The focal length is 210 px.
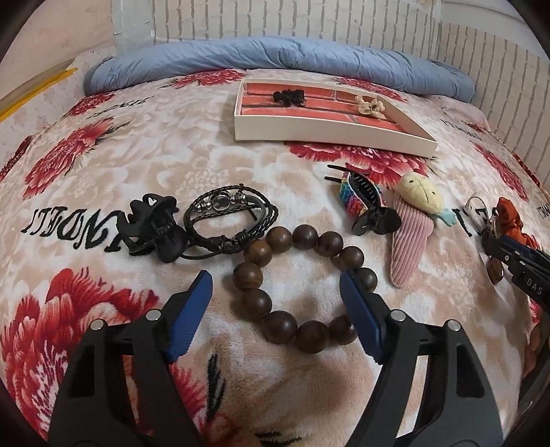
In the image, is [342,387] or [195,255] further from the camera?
[195,255]

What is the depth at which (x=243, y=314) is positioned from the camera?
0.383 ft

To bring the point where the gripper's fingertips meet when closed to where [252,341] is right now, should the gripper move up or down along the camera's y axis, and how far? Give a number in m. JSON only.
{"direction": "down", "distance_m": 0.034}

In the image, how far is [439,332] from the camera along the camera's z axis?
5.7 centimetres

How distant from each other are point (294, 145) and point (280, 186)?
0.284 ft

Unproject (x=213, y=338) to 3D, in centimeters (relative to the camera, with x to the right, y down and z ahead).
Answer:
(-3.5, 6.9, 10.5)

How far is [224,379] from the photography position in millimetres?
89

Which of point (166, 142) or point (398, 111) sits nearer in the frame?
point (166, 142)

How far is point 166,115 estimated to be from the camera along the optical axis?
32.7 cm

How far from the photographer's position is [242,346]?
0.103m

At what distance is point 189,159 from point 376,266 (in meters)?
0.220

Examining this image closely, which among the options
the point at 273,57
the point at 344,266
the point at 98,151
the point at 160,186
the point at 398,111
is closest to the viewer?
the point at 344,266

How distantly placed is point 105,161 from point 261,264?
0.909 feet

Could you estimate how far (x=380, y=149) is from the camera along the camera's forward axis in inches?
11.08

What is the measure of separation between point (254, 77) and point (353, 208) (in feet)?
1.927

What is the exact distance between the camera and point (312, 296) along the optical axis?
0.435ft

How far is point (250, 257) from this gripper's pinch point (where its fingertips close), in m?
0.019

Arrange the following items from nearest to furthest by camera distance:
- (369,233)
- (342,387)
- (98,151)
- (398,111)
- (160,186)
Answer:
(342,387) → (369,233) → (160,186) → (98,151) → (398,111)

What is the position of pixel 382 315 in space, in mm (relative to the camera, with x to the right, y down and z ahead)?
(43, 39, 71)

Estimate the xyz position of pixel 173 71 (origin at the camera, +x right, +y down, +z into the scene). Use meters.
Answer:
(-0.399, -0.581, 0.614)

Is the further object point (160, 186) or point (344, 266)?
point (160, 186)

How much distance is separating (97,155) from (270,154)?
276 mm

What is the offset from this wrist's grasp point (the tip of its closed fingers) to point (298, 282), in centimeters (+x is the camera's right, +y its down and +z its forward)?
(1.6, 0.8, 0.9)

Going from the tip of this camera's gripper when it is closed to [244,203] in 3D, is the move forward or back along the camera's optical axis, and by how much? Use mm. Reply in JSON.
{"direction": "forward", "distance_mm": 45}

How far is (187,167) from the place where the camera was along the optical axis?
0.705ft

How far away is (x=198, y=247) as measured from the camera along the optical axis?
15.0cm

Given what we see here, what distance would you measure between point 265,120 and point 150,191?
15.2 cm
